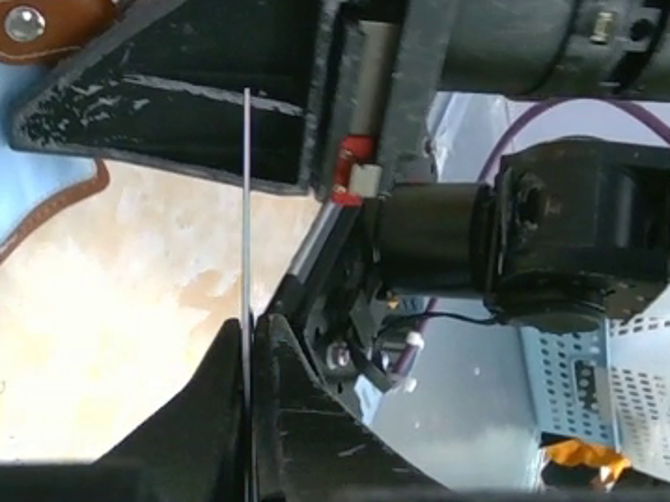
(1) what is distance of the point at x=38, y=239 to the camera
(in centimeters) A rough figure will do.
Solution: 23 cm
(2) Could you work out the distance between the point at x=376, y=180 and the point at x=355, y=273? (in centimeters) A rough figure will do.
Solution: 22 cm
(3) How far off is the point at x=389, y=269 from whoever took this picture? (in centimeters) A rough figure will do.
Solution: 43 cm
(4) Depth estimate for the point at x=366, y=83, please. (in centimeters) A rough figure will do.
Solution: 19 cm
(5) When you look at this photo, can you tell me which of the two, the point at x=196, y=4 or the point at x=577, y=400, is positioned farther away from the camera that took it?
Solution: the point at x=577, y=400
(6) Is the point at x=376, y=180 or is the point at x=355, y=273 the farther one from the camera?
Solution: the point at x=355, y=273
